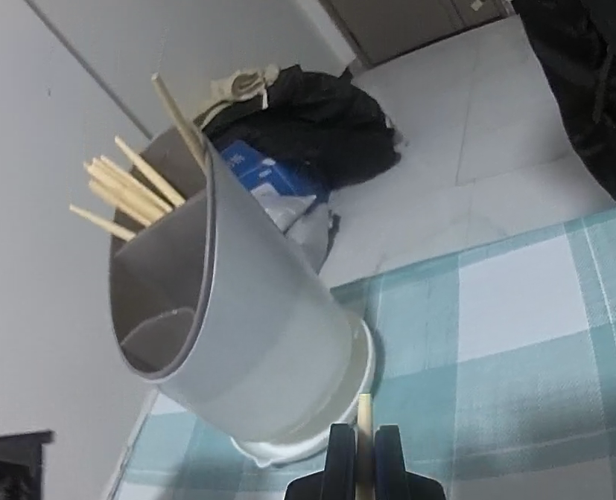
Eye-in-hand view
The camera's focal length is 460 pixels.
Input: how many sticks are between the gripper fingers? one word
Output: one
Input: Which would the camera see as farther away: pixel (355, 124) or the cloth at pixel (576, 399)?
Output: pixel (355, 124)
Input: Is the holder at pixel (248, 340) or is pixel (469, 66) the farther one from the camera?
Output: pixel (469, 66)
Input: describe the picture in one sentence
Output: A gripper holds a thin wooden stick near a white divided holder with several more sticks in it, on a teal and white checked cloth, with a black bag-like item and a blue packet on the floor behind.
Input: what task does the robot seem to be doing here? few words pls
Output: putting chopsticks into a holder
